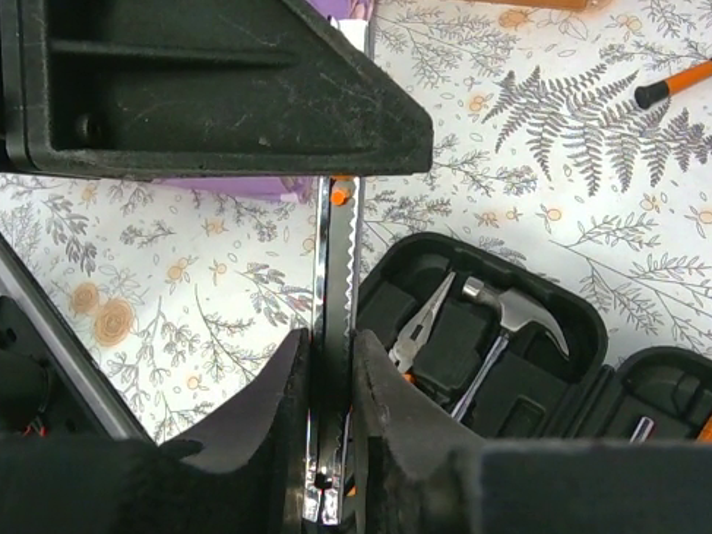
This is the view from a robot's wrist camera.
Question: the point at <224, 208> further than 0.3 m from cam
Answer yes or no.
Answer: Yes.

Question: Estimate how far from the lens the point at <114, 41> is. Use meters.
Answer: Close to 0.123 m.

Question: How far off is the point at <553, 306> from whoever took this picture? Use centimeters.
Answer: It's about 33.7 cm away.

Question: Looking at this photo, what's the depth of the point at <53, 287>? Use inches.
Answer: Roughly 19.1 in from the viewpoint.

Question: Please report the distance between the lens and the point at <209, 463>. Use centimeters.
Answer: Maybe 3.9 cm.

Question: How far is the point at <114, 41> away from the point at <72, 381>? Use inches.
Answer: Around 15.1 in.

